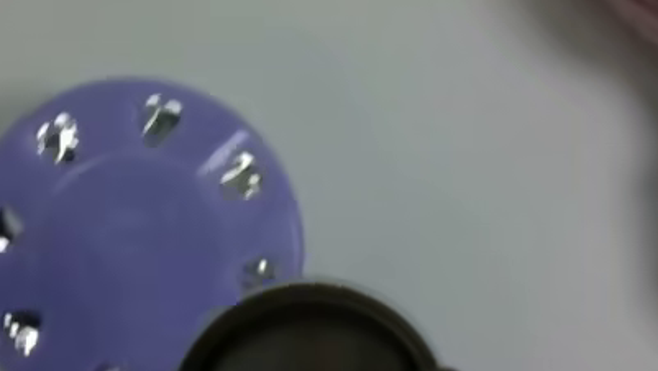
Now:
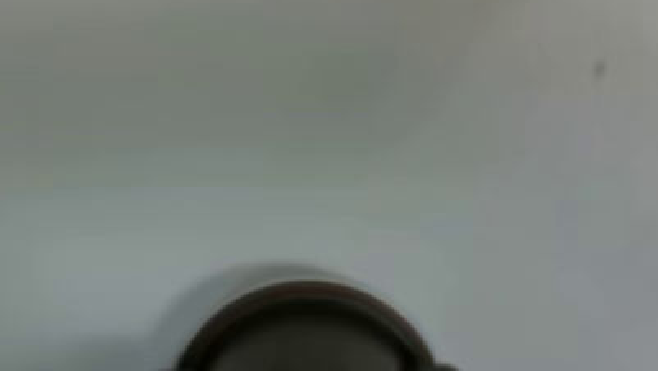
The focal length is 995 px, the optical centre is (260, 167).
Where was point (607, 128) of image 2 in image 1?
out of view
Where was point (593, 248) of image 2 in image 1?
out of view
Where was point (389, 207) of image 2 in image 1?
out of view
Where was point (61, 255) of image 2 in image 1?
out of view
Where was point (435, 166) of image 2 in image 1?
out of view
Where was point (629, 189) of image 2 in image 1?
out of view
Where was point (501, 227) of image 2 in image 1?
out of view
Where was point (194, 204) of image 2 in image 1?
out of view
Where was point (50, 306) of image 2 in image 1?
out of view
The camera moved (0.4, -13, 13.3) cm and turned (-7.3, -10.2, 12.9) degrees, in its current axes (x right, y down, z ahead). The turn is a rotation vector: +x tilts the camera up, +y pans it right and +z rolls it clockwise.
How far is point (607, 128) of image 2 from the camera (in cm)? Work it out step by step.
Same point in image 1: out of view, so can't triangulate
Depth by eye ≈ 11.5 cm
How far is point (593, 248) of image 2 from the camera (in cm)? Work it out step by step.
Same point in image 1: out of view, so can't triangulate
Depth by eye ≈ 11.7 cm
